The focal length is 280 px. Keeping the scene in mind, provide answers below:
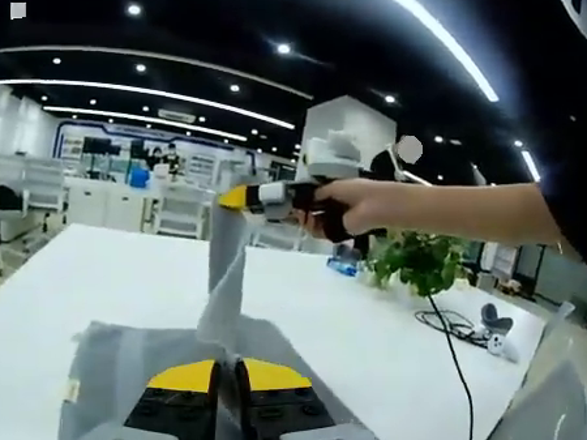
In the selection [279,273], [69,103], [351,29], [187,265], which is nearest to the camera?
[187,265]

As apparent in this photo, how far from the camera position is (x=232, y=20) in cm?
248.4

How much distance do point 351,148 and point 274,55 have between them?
3456 millimetres

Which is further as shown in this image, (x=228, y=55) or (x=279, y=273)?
(x=228, y=55)

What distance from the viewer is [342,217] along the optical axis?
33.4 centimetres

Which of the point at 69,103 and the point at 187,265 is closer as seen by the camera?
the point at 187,265

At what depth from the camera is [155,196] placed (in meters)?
2.654

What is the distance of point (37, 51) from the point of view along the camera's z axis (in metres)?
2.333

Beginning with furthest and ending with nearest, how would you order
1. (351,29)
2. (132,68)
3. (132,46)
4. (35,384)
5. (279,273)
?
(132,68) → (132,46) → (351,29) → (279,273) → (35,384)

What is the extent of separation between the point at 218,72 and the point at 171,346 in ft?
14.707

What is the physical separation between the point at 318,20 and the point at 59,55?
4106 millimetres

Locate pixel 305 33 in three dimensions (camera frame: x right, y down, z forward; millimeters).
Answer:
(241, -2087, 2609)

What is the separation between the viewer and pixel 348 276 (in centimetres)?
116.7

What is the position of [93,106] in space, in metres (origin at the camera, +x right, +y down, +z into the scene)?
(-4.042, -2.510, 4.333)

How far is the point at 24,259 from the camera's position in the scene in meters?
1.596

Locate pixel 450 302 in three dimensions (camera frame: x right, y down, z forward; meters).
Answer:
(0.747, 0.357, 1.096)

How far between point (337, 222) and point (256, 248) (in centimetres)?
95.9

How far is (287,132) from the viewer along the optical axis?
218.87 inches

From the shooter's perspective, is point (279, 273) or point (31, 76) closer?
point (279, 273)

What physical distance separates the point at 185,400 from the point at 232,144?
18.477 feet

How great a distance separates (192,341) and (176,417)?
411 millimetres

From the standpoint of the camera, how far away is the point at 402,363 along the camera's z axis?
506mm

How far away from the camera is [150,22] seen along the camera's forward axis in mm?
2412
